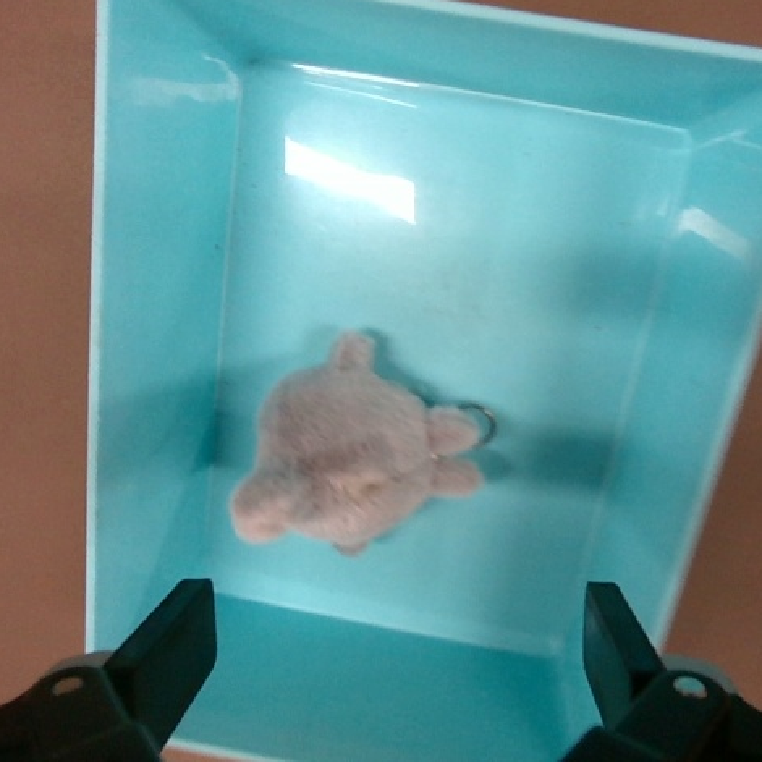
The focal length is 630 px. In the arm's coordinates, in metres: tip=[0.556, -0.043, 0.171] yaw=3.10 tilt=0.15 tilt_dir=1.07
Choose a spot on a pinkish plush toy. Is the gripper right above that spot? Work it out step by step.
Pinkish plush toy: at (350, 465)
Where the gripper would land: (436, 446)
Offset right in the image ≈ -0.037 m
Offset up in the image ≈ -0.002 m
Image right, in the arm's axes = (cos(yaw), sin(yaw)) = (cos(3.10), sin(3.10)) = (-0.999, 0.042)
Image up, in the arm's axes = (-sin(yaw), cos(yaw)) = (-0.042, -0.999)
Move = offset right * image right + offset up * image up = -0.037 * (-0.999, 0.042) + (-0.002) * (-0.042, -0.999) = (0.037, 0.000) m
Target = tip + move = (0.556, -0.043) + (0.037, 0.000) = (0.593, -0.043) m
Length of the move = sqrt(0.037^2 + 0.000^2) = 0.037 m
Lined up (within 0.02 m)? 0.037 >= 0.02, so no
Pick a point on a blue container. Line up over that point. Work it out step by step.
Blue container: at (160, 228)
Where the gripper would land: (436, 446)
Offset right in the image ≈ -0.112 m
Offset up in the image ≈ 0.103 m
Image right, in the arm's axes = (cos(yaw), sin(yaw)) = (cos(3.10), sin(3.10)) = (-0.999, 0.042)
Image up, in the arm's axes = (-sin(yaw), cos(yaw)) = (-0.042, -0.999)
Move = offset right * image right + offset up * image up = -0.112 * (-0.999, 0.042) + 0.103 * (-0.042, -0.999) = (0.108, -0.108) m
Target = tip + move = (0.556, -0.043) + (0.108, -0.108) = (0.664, -0.151) m
Length of the move = sqrt(0.108^2 + (-0.108)^2) = 0.153 m
Lined up already (within 0.02 m)? 0.153 >= 0.02, so no
